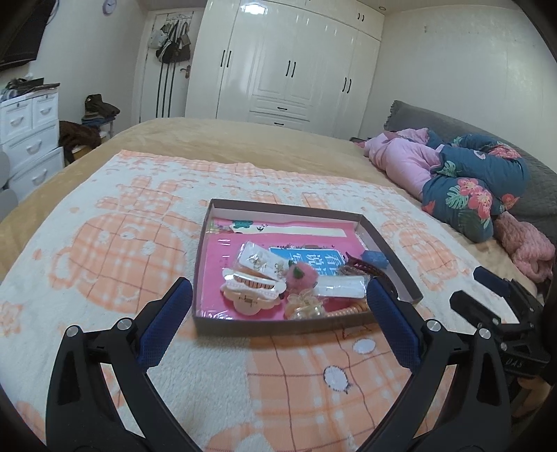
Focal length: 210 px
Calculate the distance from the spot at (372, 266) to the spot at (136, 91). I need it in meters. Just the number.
3.512
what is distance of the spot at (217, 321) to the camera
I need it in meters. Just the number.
0.176
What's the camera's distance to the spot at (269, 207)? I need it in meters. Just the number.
0.380
